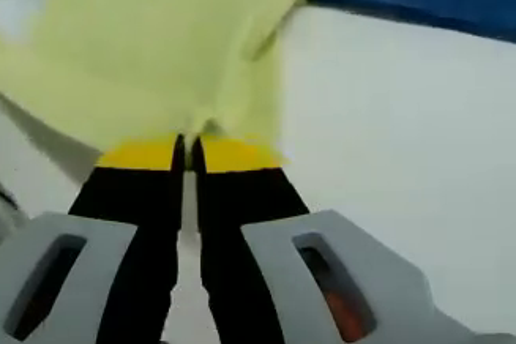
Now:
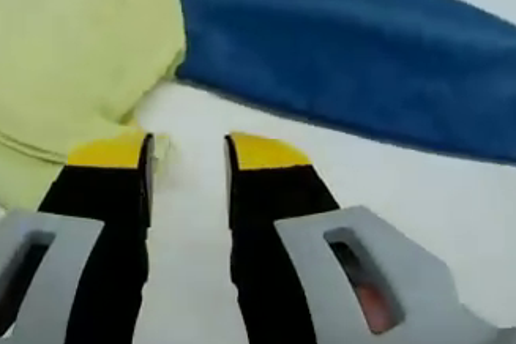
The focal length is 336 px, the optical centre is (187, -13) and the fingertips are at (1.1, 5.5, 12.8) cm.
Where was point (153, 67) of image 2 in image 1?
out of view
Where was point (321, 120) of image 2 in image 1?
[438, 22]
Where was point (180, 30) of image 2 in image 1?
out of view
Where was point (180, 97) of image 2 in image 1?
[313, 18]
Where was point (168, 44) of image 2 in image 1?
out of view
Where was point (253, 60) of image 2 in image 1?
out of view
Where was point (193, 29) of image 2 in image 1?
out of view
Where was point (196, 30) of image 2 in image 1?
out of view
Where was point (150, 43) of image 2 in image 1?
out of view
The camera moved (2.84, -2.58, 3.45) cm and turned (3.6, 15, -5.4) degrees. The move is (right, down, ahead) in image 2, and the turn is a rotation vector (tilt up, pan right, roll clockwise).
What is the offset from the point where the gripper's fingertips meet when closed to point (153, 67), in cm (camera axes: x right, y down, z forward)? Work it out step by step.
In image 1: out of view, so can't triangulate
Estimated depth ~ 20.1 cm
Right of the camera = (x - centre x) * depth / focal length = (153 - 187) * 20.1 / 336 = -2.0 cm
Down from the camera = (y - centre y) * depth / focal length = (67 - (-13)) * 20.1 / 336 = 4.8 cm
Offset = (right, down, depth) - fingertips = (-2.0, 4.8, 20.1) - (1.1, 5.5, 12.8) = (-3.1, -0.7, 7.3) cm
Would the fingertips close on that exact spot? no
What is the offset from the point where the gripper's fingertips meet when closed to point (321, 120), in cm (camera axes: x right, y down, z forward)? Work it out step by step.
In image 1: (438, 22)
Lens distortion: noticeable, but triangulation still works here
With the camera's turn undone = (438, 22) rotated by (-3.6, -15, 5.4) degrees = (318, 54)
Parallax in y = 54 - 120 = -66 px
Pixels from centre = 54 - (-13) = 67 px
Depth = (focal length * move down - pixels from centre * move ahead) / parallax = (336 * (-2.58) - 67 * 3.45) / (-66) = (-866.88 - 231.15) / (-66) = -1098.03 / (-66) = 16.6 cm
Right of the camera ~ 7.5 cm
Down from the camera ~ 7.5 cm
Offset = (right, down, depth) - fingertips = (7.5, 7.5, 16.6) - (1.1, 5.5, 12.8) = (6.4, 2.0, 3.8) cm
Would the fingertips close on that exact spot? no
